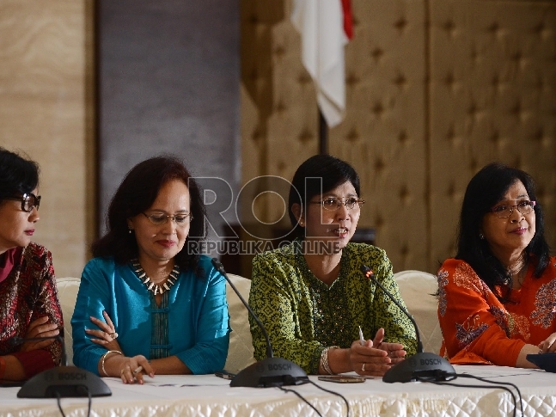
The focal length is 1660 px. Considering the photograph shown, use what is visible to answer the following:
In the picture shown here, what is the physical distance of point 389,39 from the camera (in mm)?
9612

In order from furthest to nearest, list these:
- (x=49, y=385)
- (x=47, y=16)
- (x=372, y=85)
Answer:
1. (x=372, y=85)
2. (x=47, y=16)
3. (x=49, y=385)

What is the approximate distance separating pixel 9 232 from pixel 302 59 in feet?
16.0

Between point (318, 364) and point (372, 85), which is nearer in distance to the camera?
point (318, 364)

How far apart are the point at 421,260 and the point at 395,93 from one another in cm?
98

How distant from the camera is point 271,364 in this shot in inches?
135

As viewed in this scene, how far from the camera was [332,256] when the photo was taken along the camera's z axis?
187 inches

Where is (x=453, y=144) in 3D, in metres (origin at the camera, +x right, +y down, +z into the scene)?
(1.03, -0.37, 9.81)

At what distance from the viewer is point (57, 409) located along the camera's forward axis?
2.88m

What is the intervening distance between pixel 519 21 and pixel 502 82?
1.26ft

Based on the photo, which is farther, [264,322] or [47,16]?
[47,16]

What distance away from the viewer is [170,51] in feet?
26.6

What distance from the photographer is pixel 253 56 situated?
9.18 m

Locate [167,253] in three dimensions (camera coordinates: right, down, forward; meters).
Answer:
(-0.29, 0.12, 4.40)

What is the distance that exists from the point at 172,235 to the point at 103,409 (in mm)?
1484

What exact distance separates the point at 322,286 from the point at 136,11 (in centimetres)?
355

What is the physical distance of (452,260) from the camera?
198 inches

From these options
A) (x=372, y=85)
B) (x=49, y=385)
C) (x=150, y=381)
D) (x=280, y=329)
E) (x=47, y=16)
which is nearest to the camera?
(x=49, y=385)

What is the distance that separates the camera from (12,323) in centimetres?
417

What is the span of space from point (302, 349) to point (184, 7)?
411 cm

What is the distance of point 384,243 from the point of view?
31.7 feet

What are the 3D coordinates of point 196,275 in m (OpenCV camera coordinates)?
(-0.23, 0.19, 4.62)
